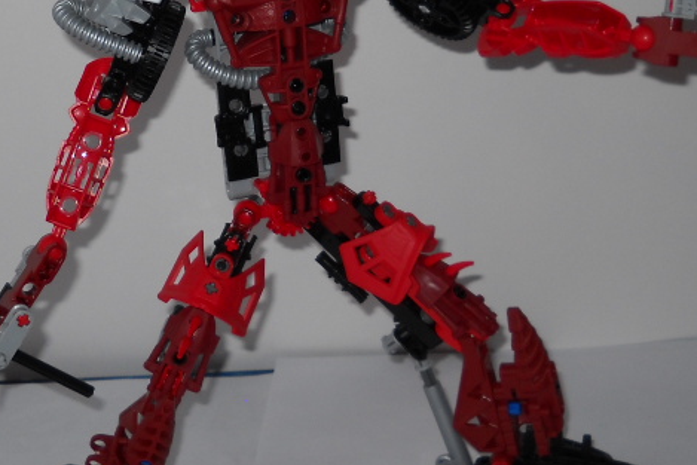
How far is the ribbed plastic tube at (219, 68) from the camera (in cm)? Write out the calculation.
Edge pixels: (187, 39), (257, 86)
Physical span ≈ 2.9 cm
Span in pixels = √((257 - 187)² + (86 - 39)²) = 84 px
Focal length ≈ 1670 px
Distance = focal length · physical span / span in pixels = 1670 · 2.9 / 84 = 57.7 cm
